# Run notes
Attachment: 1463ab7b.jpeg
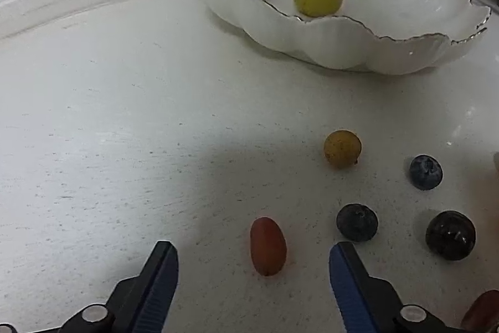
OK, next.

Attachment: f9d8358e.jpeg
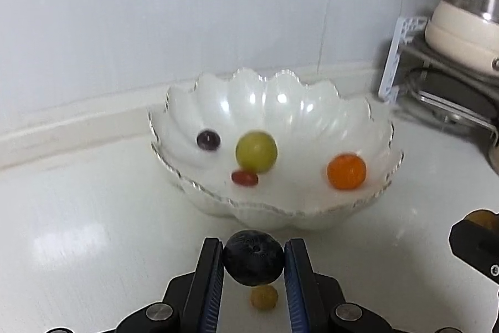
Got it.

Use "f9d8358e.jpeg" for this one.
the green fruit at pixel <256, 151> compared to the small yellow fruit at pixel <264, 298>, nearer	small yellow fruit
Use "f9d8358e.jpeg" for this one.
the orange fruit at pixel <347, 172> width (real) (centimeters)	4.6
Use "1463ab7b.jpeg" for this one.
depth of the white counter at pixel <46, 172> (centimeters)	19.3
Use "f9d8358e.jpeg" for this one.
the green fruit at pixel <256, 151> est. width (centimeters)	4.8
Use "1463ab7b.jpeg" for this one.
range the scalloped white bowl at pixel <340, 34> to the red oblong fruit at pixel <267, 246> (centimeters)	13.0
